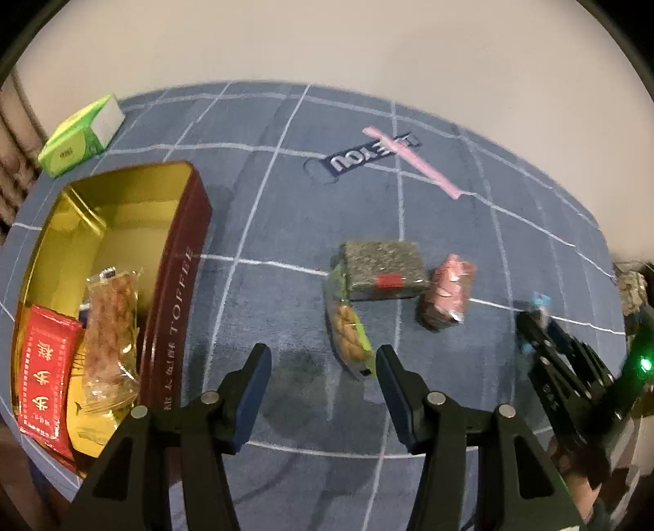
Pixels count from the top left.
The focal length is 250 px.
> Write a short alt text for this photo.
Robot grippers above wrapped snacks and an open box on a table.
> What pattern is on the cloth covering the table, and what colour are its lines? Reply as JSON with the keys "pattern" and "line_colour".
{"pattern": "grid", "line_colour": "white"}
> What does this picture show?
Black gripper jaws reach over a cloth-covered table scattered with packaged snacks, with an open gold-lined box holding several more packets on the left.
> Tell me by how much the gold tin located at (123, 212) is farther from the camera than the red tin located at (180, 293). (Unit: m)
0.036
